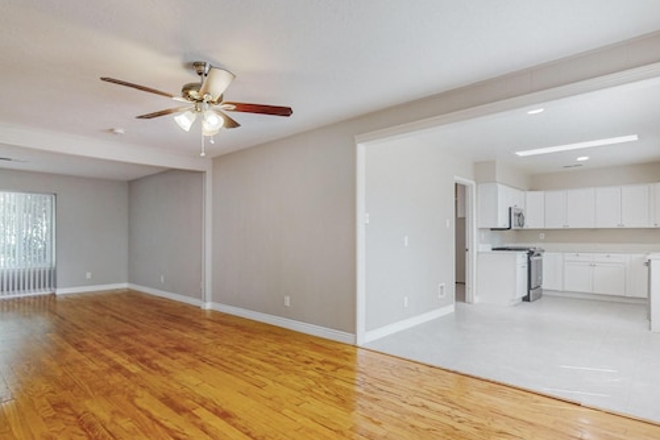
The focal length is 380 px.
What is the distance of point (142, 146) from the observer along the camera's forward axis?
5.30 metres

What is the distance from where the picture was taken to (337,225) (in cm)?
431

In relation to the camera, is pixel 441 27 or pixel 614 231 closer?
pixel 441 27

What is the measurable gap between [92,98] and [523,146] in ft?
18.1

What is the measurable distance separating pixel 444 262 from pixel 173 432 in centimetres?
458

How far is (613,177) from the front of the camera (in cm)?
746

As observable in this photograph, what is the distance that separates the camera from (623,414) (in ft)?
8.43

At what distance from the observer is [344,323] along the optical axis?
4.18 metres

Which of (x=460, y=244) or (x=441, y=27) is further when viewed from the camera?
(x=460, y=244)

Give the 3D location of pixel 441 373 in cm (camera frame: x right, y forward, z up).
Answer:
(96, 327, -133)

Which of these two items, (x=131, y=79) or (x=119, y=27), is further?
(x=131, y=79)

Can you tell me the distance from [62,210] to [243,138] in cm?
496

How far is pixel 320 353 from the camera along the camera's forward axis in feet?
12.3

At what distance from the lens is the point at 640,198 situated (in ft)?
22.9

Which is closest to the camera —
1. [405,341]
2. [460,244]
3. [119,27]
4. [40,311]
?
[119,27]

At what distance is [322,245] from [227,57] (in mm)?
2378

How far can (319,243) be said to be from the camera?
449cm

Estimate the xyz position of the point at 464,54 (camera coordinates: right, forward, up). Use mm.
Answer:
(926, 2740, 1146)

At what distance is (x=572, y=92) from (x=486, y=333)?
114 inches

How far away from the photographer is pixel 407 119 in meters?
3.69

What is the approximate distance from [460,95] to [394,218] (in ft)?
5.79

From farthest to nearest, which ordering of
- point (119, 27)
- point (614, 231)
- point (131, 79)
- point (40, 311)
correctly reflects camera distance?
1. point (614, 231)
2. point (40, 311)
3. point (131, 79)
4. point (119, 27)

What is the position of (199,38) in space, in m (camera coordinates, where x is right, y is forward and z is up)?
(-0.86, 2.45, 1.18)
